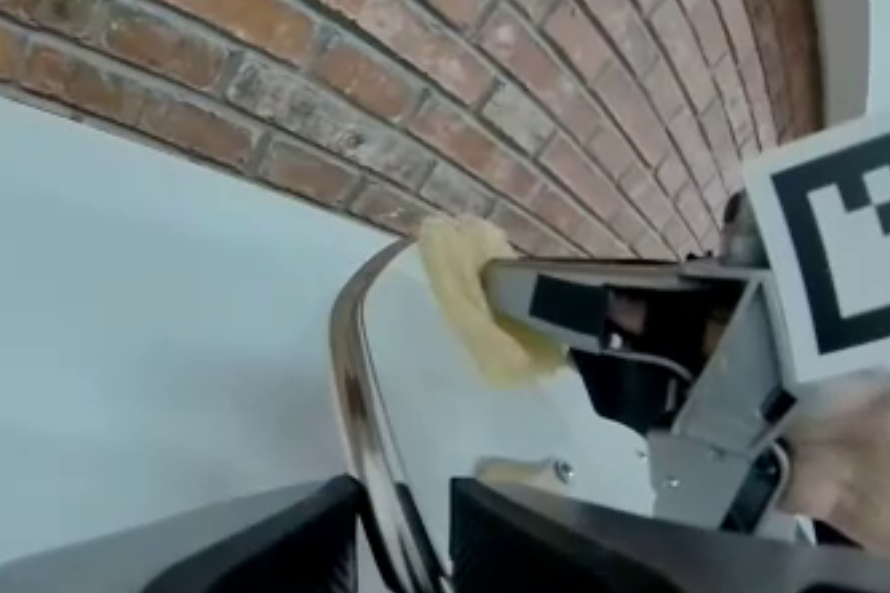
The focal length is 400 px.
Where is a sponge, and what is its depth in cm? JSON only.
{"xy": [469, 303], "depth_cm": 19.5}
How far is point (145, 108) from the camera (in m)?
0.322
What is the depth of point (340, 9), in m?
0.323
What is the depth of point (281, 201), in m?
0.305
